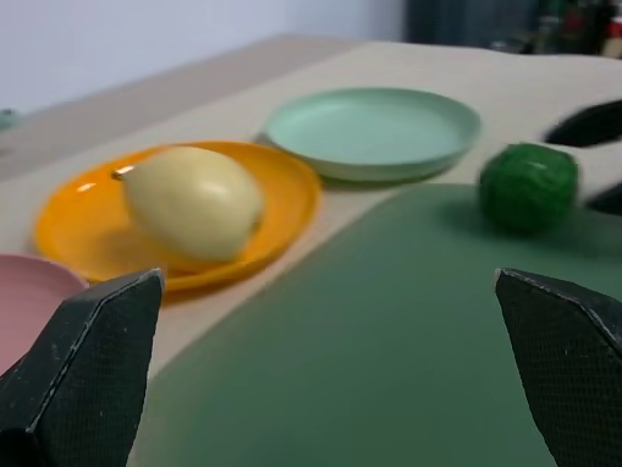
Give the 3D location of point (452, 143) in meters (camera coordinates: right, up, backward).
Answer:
(0.124, 0.079, -0.432)

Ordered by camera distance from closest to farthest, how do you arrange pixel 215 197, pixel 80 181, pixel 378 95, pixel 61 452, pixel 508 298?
pixel 61 452 → pixel 508 298 → pixel 215 197 → pixel 80 181 → pixel 378 95

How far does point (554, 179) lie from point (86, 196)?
0.321 metres

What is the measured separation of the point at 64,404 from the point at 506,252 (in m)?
0.279

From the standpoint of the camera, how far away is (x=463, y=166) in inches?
15.96

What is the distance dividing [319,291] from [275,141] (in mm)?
190

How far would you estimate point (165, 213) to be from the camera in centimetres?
26.2

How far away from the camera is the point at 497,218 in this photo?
0.989 feet

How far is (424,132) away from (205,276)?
27.9 cm

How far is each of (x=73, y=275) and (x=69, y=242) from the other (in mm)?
61

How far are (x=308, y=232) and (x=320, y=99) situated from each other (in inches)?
9.16

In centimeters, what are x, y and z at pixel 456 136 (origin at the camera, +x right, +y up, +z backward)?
(13.0, 8.7, -44.3)

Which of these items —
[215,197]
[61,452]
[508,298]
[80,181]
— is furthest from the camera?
[80,181]

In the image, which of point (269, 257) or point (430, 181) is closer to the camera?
point (269, 257)

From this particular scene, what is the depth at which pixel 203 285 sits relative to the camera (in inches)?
10.99

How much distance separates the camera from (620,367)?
66mm

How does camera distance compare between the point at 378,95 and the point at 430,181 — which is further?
the point at 378,95

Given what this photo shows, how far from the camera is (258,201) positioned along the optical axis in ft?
0.957

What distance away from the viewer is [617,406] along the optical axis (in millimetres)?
67

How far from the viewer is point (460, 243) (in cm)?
30.5

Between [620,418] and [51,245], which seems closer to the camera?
[620,418]

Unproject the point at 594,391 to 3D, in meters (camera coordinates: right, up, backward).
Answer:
(0.041, -0.023, -0.071)

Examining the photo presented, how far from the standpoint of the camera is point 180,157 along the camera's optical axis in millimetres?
274
